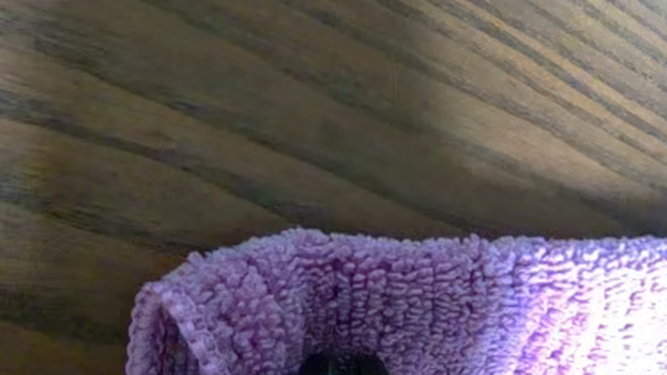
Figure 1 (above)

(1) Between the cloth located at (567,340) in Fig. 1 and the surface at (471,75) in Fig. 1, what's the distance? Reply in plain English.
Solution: Straight-line distance, the cloth located at (567,340) in Fig. 1 to the surface at (471,75) in Fig. 1: 2.4 in.
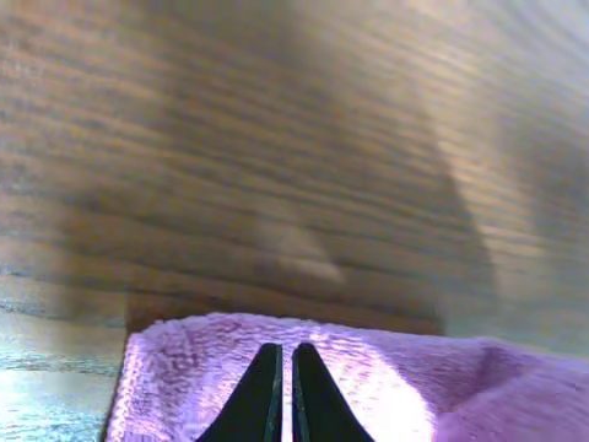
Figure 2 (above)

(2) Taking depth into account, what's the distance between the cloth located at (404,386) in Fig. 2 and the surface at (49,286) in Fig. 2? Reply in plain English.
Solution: The Euclidean distance from the cloth located at (404,386) in Fig. 2 to the surface at (49,286) in Fig. 2 measures 5.1 in.
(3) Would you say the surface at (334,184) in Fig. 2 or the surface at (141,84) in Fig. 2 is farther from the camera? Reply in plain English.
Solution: Of the surface at (334,184) in Fig. 2 and the surface at (141,84) in Fig. 2, the one sitting further away is the surface at (334,184) in Fig. 2.
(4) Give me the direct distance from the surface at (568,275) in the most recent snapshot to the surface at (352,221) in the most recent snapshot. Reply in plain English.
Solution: From the surface at (568,275) in the most recent snapshot to the surface at (352,221) in the most recent snapshot it is 6.3 in.
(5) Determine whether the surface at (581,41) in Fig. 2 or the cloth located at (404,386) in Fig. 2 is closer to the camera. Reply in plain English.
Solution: Comparing the surface at (581,41) in Fig. 2 with the cloth located at (404,386) in Fig. 2, the nearer to the camera is the cloth located at (404,386) in Fig. 2.
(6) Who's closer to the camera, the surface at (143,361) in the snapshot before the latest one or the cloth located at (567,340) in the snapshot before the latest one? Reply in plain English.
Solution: From the camera's viewpoint, the closer of the surface at (143,361) in the snapshot before the latest one and the cloth located at (567,340) in the snapshot before the latest one is the surface at (143,361) in the snapshot before the latest one.
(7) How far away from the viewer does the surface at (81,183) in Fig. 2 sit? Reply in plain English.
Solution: The distance between the lens and the surface at (81,183) in Fig. 2 is 4.6 in.
